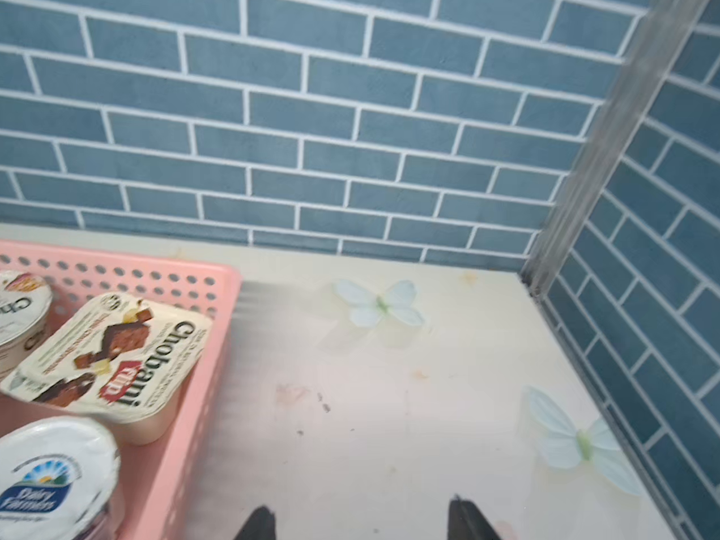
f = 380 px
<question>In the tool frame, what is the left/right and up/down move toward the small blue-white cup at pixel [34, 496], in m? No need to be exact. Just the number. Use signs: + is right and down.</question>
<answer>(-0.17, 0.09)</answer>
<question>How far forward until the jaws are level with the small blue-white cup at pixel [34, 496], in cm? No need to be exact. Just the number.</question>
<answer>7</answer>
